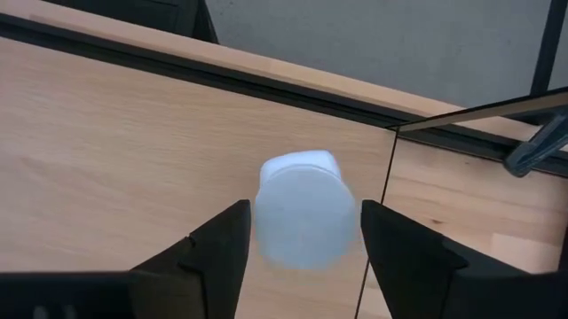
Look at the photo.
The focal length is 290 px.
pixel (510,68) camera distance (centimetres)	75.4
pixel (485,60) z distance from camera (centimetres)	74.5
nearer to lens (pixel (193,210) / pixel (463,76))	pixel (193,210)
camera range to pixel (171,235) (centimetres)	19.5
pixel (171,235) → pixel (485,60) length (centimetres)	87.8
pixel (423,158) depth value (centimetres)	25.4
depth to pixel (383,281) (centimetres)	8.8
direct distance pixel (423,158)–pixel (463,76) (centimetres)	63.2
